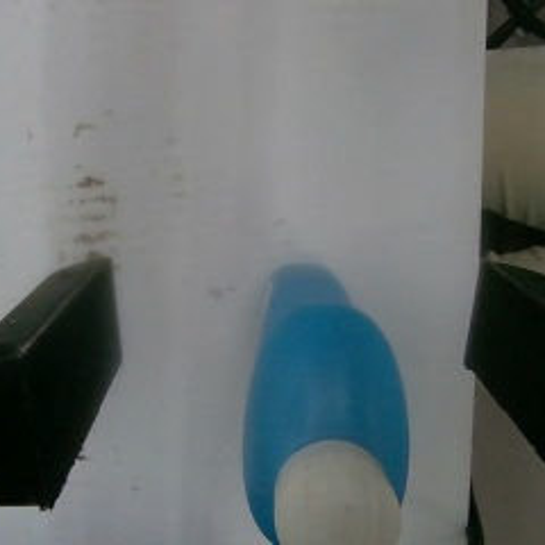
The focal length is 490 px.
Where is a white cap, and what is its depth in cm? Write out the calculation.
Location: (337, 505)
Edges: (275, 492), (393, 492)
Apparent size = 393 - 275 = 118 px
True size: about 3.0 cm
Depth = focal length * true size / apparent size = 490 * 3.0 / 118 = 12.5 cm
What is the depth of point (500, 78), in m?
0.408
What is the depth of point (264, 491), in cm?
14.1
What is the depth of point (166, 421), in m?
0.320
